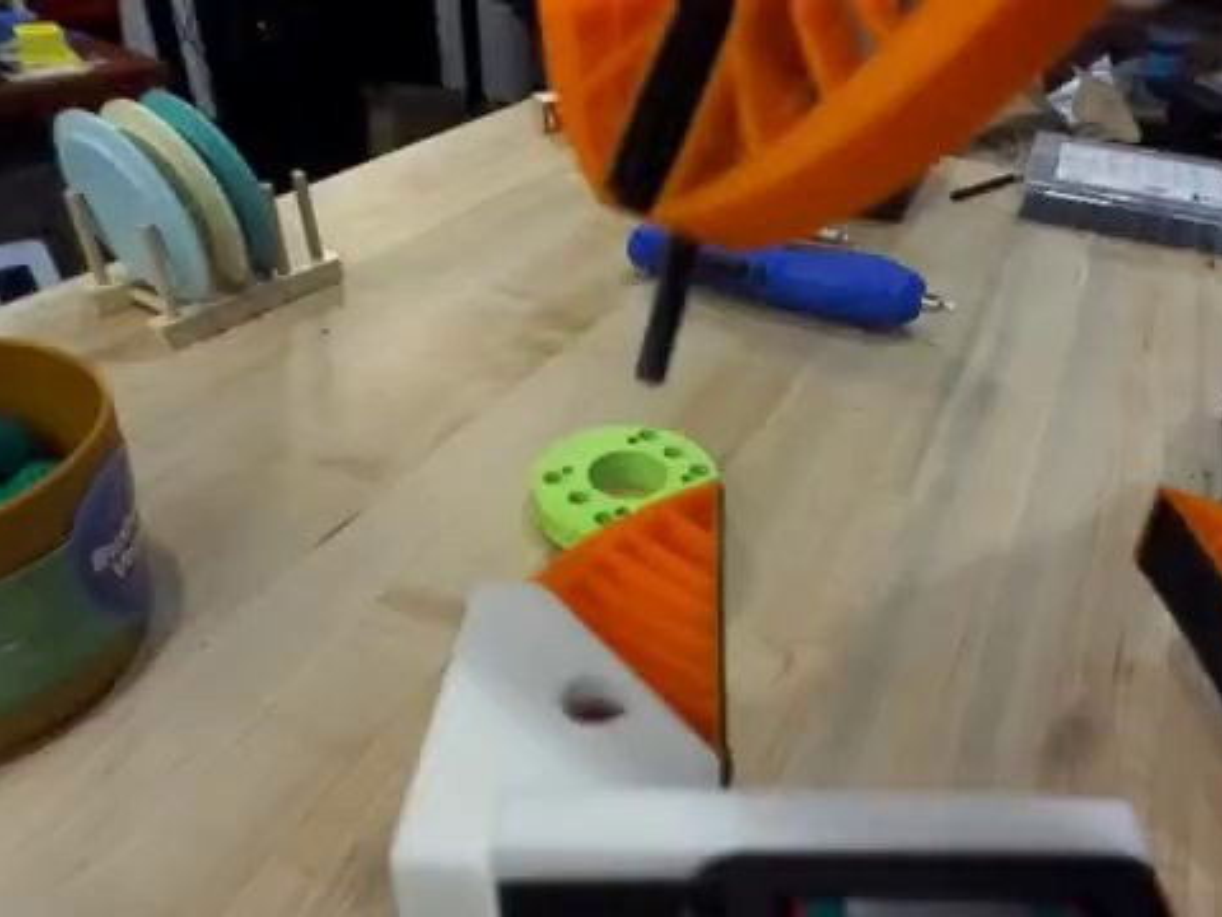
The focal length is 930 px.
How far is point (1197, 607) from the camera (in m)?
0.17
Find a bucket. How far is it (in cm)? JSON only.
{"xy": [31, 587], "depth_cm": 28.8}
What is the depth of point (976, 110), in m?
0.10
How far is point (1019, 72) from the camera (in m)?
0.10
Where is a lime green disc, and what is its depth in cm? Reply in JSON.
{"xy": [619, 467], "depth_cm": 45.2}
